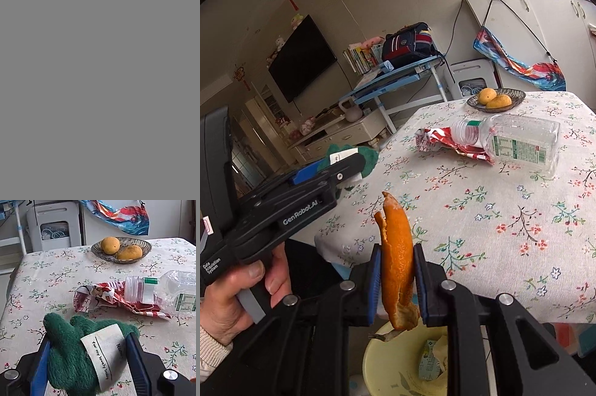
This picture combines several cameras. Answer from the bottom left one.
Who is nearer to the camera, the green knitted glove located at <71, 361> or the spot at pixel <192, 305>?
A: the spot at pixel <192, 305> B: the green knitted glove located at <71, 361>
B

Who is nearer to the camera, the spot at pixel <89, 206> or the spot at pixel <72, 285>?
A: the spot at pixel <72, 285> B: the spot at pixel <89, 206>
A

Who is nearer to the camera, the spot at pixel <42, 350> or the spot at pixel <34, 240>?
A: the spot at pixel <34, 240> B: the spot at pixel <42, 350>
B

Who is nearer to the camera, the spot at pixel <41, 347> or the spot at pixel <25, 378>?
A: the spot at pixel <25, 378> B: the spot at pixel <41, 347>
A

